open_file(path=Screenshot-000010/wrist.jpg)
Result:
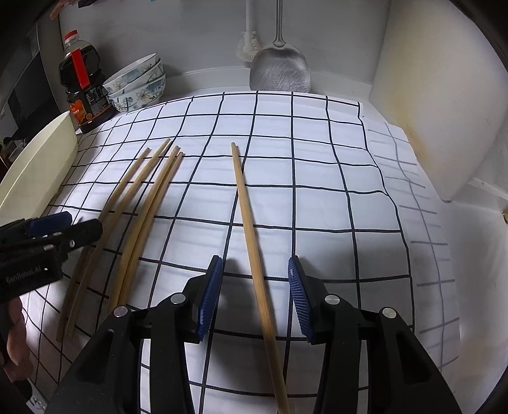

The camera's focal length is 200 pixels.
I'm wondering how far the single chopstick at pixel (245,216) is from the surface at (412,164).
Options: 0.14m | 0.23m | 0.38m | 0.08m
0.23m

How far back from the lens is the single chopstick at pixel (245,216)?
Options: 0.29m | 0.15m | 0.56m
0.15m

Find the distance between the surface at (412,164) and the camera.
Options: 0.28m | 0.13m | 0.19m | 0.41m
0.19m

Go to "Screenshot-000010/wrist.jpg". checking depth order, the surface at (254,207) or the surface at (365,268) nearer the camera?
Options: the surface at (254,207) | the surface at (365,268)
the surface at (365,268)

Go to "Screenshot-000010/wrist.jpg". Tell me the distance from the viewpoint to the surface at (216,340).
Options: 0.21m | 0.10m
0.10m

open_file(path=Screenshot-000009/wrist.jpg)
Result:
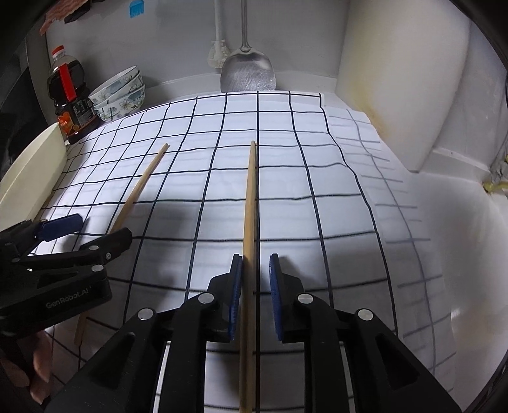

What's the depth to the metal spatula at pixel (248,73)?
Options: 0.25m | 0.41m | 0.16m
0.25m

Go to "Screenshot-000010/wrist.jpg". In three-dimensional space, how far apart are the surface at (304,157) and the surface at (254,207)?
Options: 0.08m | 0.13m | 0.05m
0.08m

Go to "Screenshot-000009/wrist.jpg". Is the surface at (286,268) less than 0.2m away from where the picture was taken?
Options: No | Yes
Yes

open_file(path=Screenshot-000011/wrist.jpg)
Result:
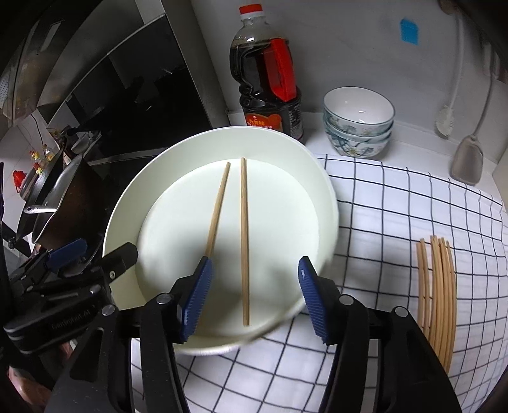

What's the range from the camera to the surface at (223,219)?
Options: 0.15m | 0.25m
0.25m

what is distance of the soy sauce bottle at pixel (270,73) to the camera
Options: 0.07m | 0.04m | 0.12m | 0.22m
0.22m

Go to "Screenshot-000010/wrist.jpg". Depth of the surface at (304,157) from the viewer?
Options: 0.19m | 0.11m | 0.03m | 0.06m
0.19m

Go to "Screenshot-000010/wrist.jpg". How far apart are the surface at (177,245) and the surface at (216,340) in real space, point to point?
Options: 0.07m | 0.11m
0.07m

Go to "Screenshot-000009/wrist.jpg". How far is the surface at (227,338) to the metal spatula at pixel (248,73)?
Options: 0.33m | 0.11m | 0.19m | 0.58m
0.33m

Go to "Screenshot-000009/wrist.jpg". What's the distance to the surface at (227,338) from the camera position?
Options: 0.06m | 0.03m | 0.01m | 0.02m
0.06m

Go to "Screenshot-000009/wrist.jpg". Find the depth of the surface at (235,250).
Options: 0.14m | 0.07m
0.14m

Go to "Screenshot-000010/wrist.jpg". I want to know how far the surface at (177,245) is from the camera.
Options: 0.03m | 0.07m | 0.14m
0.14m

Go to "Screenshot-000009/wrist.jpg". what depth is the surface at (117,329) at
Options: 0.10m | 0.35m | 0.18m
0.10m

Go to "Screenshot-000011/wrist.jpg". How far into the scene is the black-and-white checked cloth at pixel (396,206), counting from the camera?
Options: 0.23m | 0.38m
0.23m

